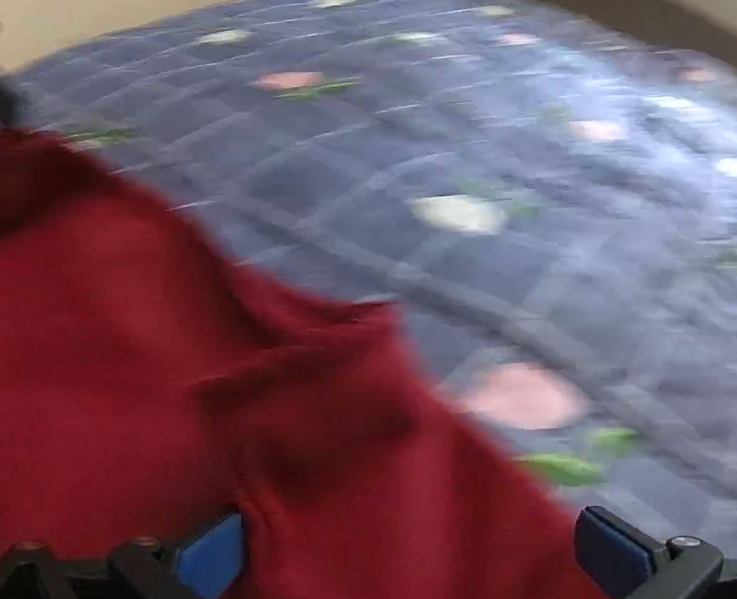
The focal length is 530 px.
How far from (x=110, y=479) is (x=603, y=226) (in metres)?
0.319

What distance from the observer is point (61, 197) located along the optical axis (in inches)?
9.96

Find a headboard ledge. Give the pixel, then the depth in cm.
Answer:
[731,30], 103.0 cm

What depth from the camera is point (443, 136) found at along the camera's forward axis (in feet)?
1.324

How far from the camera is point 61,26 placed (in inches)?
40.60

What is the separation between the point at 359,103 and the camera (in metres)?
0.423

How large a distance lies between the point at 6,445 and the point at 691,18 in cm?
183.4

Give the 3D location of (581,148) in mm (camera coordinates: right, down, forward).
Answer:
(185, -141, 436)

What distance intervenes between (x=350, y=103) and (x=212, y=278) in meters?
0.253

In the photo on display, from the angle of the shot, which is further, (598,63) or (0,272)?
(598,63)

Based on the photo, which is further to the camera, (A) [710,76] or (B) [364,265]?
(A) [710,76]

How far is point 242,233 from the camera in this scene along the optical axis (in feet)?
0.952

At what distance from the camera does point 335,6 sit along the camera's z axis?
66.0 centimetres

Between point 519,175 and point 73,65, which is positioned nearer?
point 519,175

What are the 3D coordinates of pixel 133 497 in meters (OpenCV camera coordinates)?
(-0.072, 0.056, 0.140)

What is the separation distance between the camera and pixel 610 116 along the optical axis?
0.520 m

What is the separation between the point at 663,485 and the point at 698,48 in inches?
66.88

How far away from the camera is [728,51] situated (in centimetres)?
123.9
